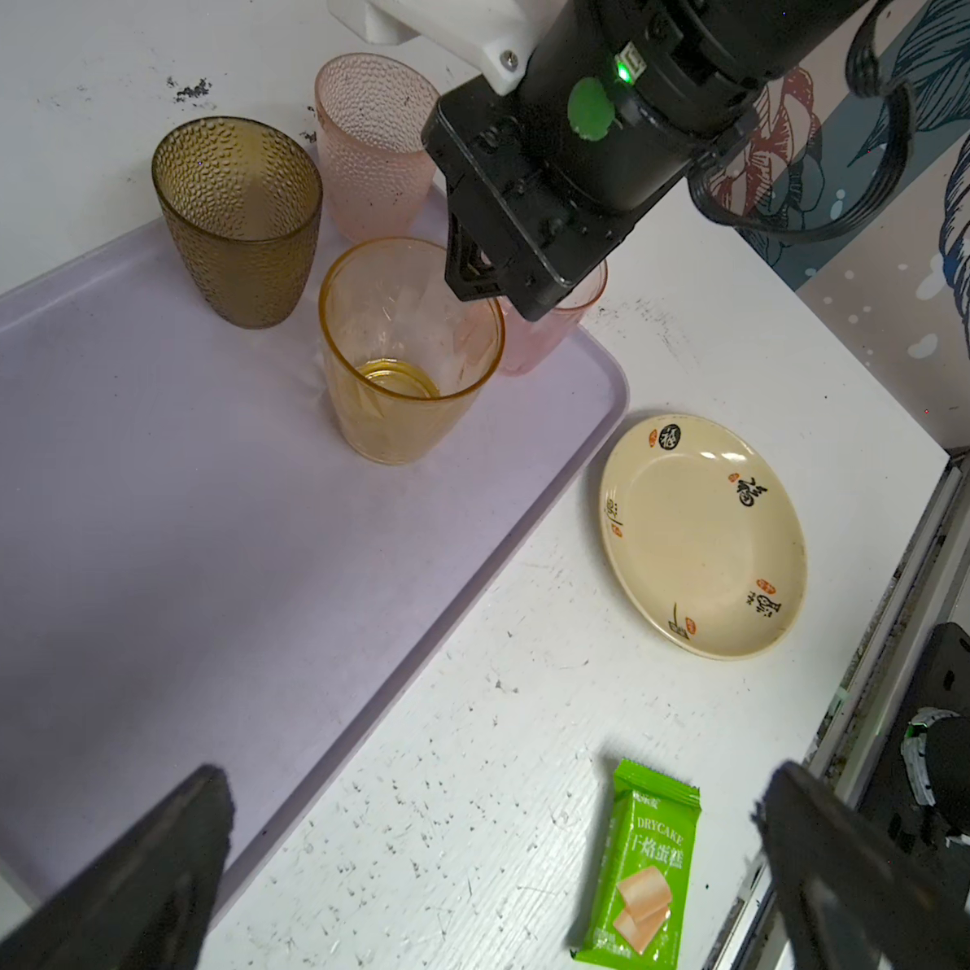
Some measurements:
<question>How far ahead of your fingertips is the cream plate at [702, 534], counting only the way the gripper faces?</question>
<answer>9.7 in</answer>
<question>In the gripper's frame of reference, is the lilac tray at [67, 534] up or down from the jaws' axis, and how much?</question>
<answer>Down: 1.9 in</answer>
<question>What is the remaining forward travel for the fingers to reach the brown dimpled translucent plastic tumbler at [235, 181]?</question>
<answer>10.6 in</answer>
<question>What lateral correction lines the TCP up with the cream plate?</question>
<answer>Right: 5.5 in</answer>
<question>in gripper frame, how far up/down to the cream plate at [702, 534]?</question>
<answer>Down: 4.2 in</answer>
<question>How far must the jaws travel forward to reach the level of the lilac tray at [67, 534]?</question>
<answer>6.2 in</answer>
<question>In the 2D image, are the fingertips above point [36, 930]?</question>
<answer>Yes</answer>
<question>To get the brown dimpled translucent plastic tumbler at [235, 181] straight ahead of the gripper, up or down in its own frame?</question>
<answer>Up</answer>
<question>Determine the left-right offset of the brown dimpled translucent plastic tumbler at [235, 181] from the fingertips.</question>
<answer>Left: 5.3 in</answer>
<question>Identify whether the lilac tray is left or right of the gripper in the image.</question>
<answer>Left</answer>
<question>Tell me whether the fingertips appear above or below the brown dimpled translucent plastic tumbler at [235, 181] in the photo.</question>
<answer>Below</answer>
